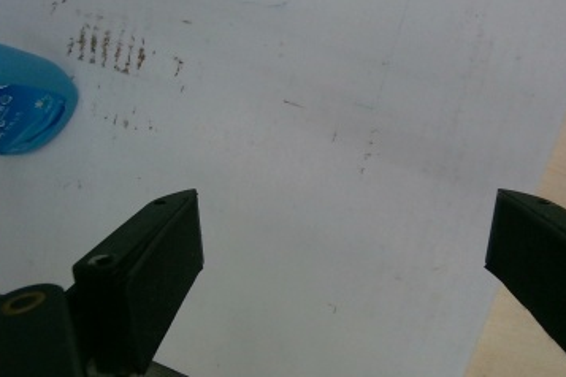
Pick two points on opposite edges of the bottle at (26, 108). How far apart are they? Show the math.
Real size ~ 8.0 cm
Endpoints: (26, 53), (26, 152)
Size in pixels = 152 - 53 = 99 px
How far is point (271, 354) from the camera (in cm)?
27.3
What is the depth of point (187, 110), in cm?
27.1
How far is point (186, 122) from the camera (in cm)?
27.2
